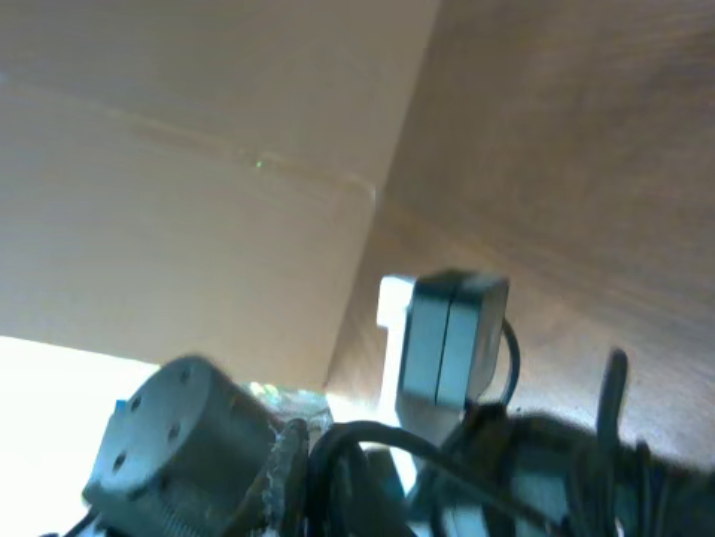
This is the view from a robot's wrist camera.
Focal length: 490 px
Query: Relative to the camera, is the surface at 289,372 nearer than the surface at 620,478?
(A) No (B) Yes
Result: (A)
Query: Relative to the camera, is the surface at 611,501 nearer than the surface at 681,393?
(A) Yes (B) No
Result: (A)
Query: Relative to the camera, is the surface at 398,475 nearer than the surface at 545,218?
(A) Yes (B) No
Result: (A)
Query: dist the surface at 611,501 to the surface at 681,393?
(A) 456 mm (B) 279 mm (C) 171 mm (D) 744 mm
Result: (C)
